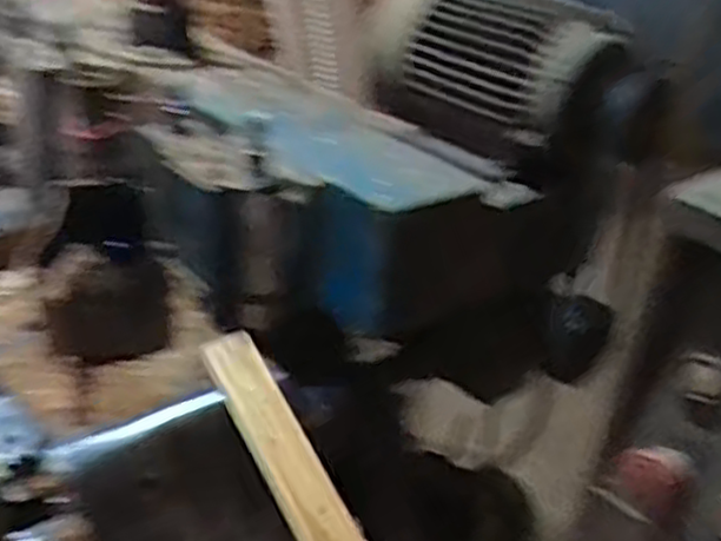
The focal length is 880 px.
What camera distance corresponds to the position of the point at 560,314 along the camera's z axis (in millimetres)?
990

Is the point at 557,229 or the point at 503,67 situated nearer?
the point at 503,67

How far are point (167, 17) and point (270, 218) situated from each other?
19.53 inches

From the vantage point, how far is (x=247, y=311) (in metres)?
0.814

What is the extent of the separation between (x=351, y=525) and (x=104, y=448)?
0.213m

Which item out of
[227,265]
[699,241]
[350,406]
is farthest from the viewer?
[350,406]

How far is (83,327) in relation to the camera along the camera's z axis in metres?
0.782

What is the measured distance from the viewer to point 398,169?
92.4 centimetres

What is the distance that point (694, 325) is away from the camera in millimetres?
564

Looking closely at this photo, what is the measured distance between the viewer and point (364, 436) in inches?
48.84

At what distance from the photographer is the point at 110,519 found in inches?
28.27

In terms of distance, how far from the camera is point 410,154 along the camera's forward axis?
0.966 metres

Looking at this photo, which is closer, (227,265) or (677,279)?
(677,279)

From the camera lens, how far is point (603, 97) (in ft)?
3.040

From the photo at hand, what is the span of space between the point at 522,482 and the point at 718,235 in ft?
3.067

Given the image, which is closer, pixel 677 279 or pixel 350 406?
pixel 677 279

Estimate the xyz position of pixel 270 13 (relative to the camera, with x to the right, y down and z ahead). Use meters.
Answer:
(-0.139, -0.394, 1.369)

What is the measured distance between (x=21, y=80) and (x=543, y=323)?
0.705 m

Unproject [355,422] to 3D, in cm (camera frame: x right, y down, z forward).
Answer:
(-0.8, 21.5, 123.5)

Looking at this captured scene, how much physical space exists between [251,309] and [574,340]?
38.8 cm

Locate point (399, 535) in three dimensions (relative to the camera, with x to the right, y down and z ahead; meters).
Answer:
(0.057, 0.381, 1.247)

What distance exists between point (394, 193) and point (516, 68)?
17.5 cm

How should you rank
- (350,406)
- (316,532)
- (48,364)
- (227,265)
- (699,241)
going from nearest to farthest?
(699,241) < (316,532) < (48,364) < (227,265) < (350,406)
